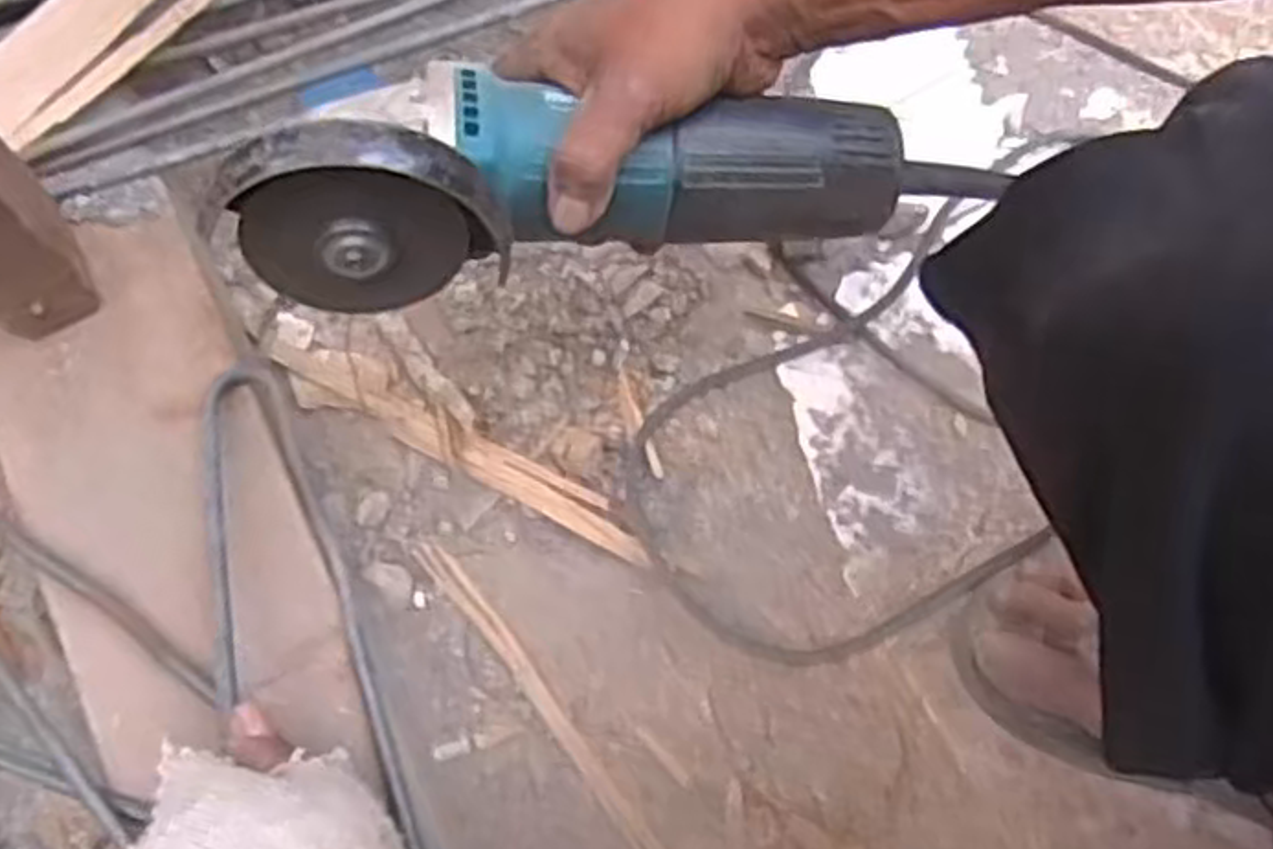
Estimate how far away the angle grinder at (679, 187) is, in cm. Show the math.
Endpoints: (268, 287), (995, 171)
Real size: about 29.4 cm
Size in pixels = sqrt((995 - 268)^2 + (287 - 171)^2) = 736 px
Focal length: about 1210 px
Distance from the camera = focal length * real size / size in pixels = 1210 * 29.4 / 736 = 48.3 cm
